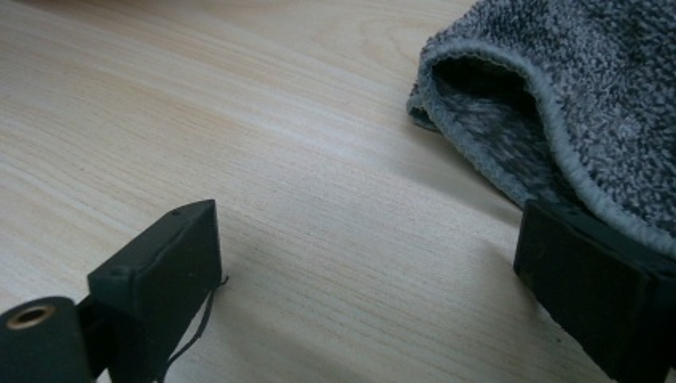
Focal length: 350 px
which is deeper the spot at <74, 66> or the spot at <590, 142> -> the spot at <74, 66>
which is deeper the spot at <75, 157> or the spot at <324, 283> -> the spot at <75, 157>
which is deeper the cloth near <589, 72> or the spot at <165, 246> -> the cloth near <589, 72>
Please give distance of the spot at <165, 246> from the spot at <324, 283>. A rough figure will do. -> 49 mm
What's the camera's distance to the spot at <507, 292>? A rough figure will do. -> 98 mm
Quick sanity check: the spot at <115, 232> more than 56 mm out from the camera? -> yes
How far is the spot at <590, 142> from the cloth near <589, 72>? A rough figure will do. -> 21 mm
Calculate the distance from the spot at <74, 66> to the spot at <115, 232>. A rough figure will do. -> 87 mm
